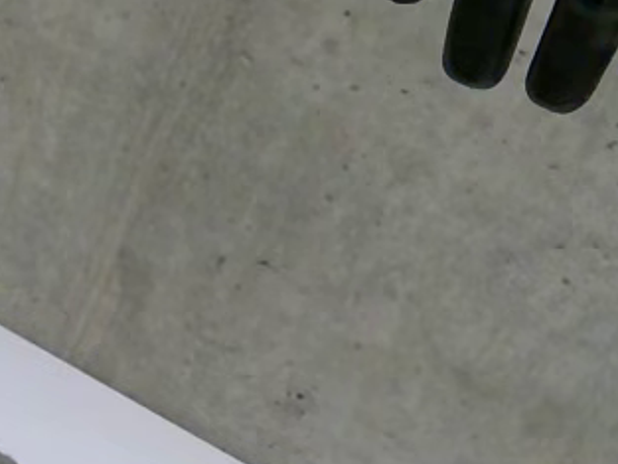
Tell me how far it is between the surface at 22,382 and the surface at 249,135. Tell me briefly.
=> Straight line: 28.2cm.
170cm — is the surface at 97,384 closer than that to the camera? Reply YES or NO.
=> YES
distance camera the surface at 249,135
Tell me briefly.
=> It's 65.9cm away.
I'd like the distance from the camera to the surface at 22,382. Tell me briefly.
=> 63.3cm.
